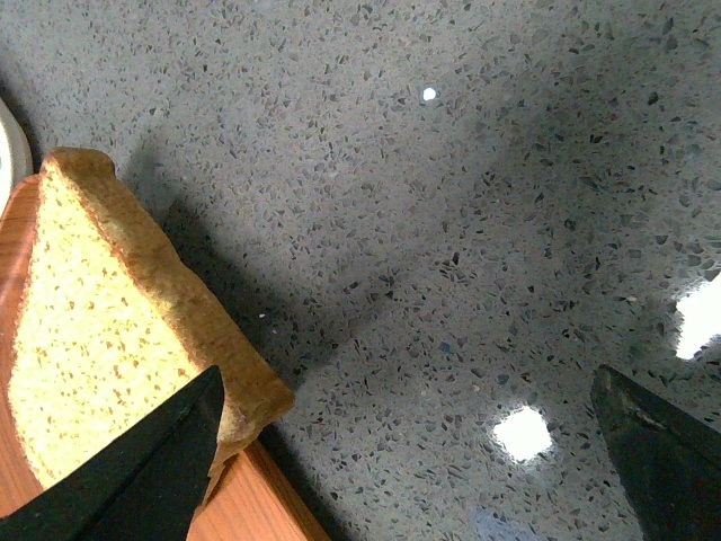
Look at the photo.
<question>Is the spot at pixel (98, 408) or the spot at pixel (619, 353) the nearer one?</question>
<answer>The closer one is the spot at pixel (619, 353).</answer>
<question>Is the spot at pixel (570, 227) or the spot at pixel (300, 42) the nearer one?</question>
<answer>The closer one is the spot at pixel (570, 227).</answer>
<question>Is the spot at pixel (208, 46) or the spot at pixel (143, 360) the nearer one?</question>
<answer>The closer one is the spot at pixel (143, 360).</answer>
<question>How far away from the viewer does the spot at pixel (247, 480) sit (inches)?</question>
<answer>Roughly 6 inches from the viewpoint.</answer>
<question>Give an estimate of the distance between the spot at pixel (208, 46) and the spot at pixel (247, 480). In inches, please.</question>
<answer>Straight line: 6 inches.</answer>
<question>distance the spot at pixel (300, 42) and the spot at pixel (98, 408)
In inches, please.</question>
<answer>Roughly 6 inches.</answer>
